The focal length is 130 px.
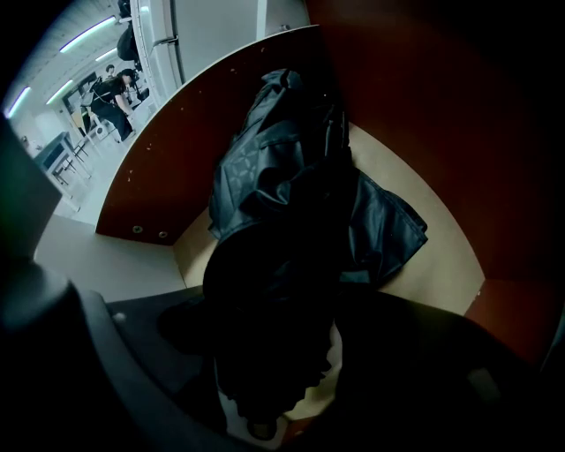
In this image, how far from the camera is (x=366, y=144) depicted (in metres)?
0.113

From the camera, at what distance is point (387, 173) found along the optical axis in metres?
0.101

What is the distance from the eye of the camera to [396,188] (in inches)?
3.76

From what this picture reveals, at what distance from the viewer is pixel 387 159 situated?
104 millimetres
